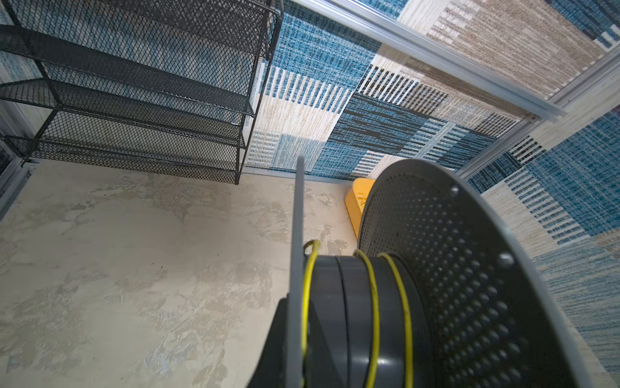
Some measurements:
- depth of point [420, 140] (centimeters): 65.1
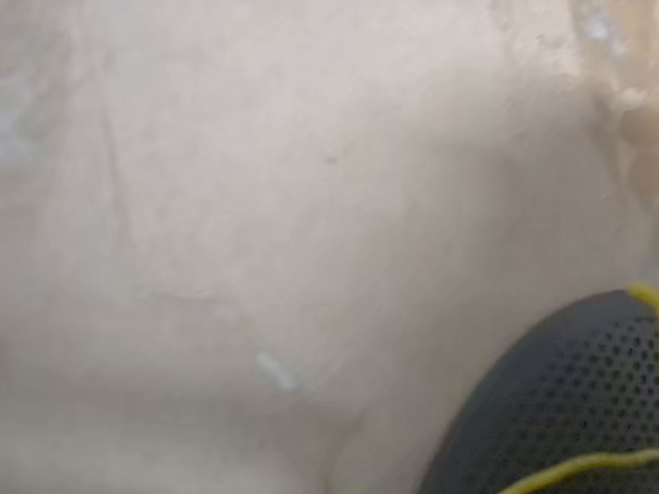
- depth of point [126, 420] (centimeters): 10.2
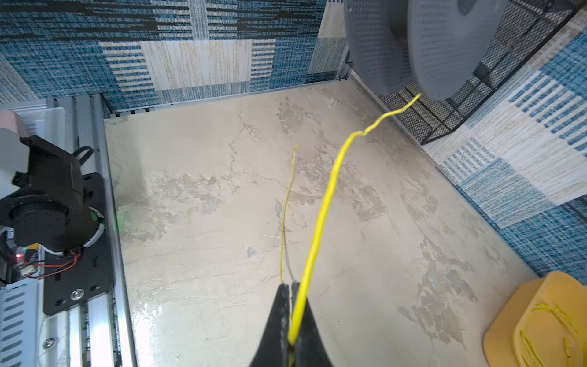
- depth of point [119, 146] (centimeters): 41.2
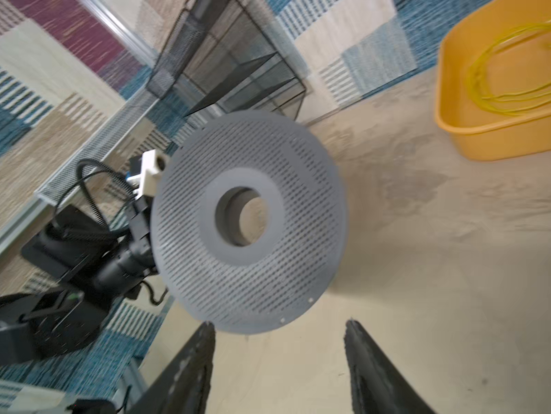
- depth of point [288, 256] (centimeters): 21.0
